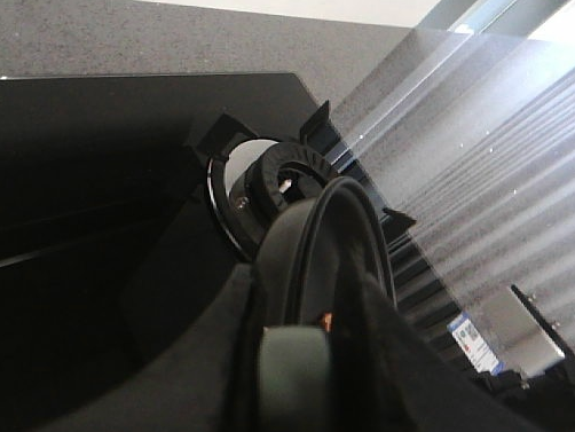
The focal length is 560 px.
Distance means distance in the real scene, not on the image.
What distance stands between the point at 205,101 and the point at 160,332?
26.0cm

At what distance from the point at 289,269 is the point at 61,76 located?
1.276 feet

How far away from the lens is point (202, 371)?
0.263ft

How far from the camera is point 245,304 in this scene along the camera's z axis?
109 mm

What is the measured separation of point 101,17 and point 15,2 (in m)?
0.078

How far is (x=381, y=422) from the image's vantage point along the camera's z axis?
76 mm

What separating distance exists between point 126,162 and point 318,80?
34.6 centimetres

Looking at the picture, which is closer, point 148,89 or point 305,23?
point 148,89

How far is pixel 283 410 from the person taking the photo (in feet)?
0.307

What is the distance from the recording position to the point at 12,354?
1.072 feet

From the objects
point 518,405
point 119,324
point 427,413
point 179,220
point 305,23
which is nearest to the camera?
point 427,413

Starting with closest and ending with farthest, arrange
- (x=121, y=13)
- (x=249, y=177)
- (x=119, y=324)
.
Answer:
(x=119, y=324) → (x=249, y=177) → (x=121, y=13)

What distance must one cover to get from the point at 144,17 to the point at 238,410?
566 mm

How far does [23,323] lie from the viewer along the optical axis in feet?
1.112

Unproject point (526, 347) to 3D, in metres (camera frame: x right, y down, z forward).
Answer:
(0.128, 0.070, 0.303)

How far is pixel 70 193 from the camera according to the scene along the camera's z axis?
0.407m

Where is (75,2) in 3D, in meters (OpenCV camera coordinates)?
(-0.199, -0.200, 0.527)

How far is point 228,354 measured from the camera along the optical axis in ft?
0.282

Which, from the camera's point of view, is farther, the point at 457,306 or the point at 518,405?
the point at 457,306

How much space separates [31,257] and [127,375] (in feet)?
0.312

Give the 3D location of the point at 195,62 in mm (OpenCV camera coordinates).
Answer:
(-97, -162, 588)

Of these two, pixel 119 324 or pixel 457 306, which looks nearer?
pixel 119 324

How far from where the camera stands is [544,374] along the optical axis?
336 mm
